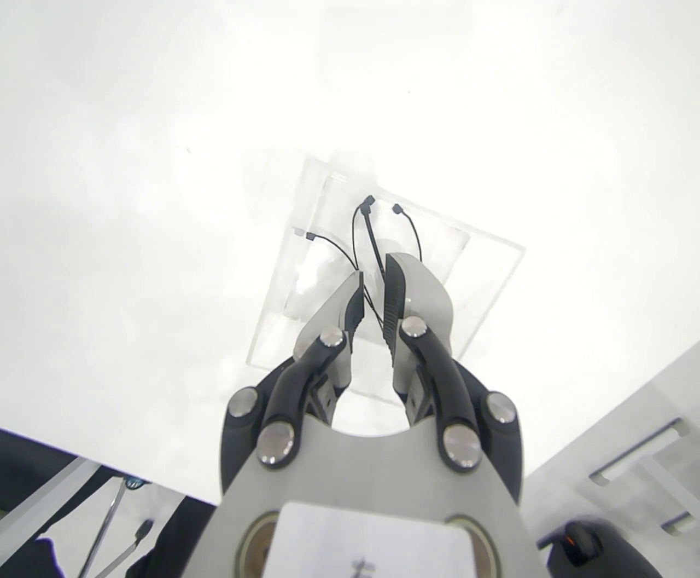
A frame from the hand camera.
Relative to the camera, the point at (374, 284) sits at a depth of 14.8 cm.
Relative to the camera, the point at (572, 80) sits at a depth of 11.9 cm.
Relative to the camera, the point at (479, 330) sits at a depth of 16.1 cm.
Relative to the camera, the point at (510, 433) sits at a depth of 6.2 cm.
